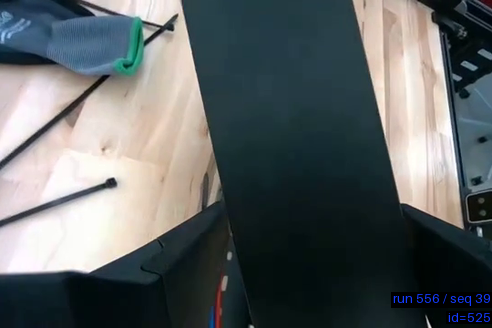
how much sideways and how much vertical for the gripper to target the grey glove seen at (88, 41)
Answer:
left 0.205 meters, up 0.073 meters
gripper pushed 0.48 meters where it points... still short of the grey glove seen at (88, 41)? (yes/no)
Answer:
no
